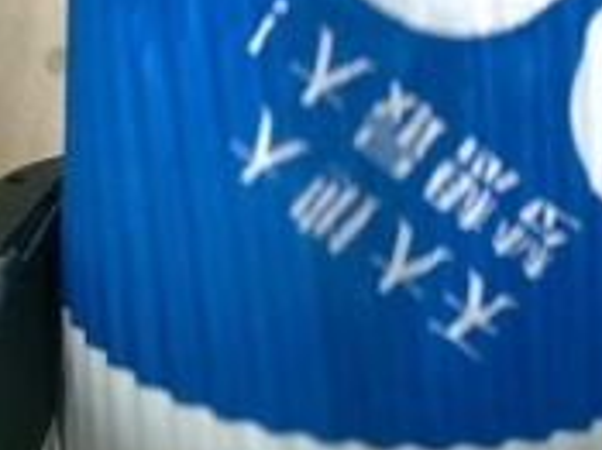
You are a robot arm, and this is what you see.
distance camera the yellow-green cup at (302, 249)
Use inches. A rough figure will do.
No yellow-green cup in this image.
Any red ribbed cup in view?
No.
Guess how far the cup at (383, 166) is from the lens. Use inches. A rough figure will do.
2 in.
